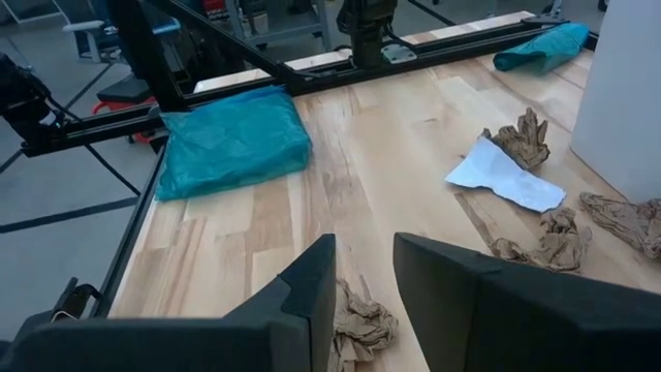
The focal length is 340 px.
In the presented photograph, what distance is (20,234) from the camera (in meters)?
1.72

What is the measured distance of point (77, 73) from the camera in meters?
3.44

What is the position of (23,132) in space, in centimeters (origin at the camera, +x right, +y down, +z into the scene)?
(-53.0, -9.6, 57.0)

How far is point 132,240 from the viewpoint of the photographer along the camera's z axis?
0.39 m

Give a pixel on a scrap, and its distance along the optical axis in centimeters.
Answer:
(362, 322), 25.0 centimeters

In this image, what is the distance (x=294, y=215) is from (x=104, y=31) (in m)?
2.72

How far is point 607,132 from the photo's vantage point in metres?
0.33

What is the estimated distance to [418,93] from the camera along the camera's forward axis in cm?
54.4

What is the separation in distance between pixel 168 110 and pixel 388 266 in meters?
0.49

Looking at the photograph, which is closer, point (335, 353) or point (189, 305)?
point (335, 353)

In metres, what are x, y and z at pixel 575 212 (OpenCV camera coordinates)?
(0.233, 0.023, 0.318)

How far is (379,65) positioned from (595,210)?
417 millimetres

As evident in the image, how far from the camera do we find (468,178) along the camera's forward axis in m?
0.36

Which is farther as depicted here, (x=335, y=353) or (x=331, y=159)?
(x=331, y=159)

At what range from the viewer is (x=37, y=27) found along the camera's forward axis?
4.46 metres

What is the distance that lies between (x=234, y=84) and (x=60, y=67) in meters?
4.25

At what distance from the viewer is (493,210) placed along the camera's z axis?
0.34m

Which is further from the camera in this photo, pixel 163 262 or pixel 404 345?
pixel 163 262
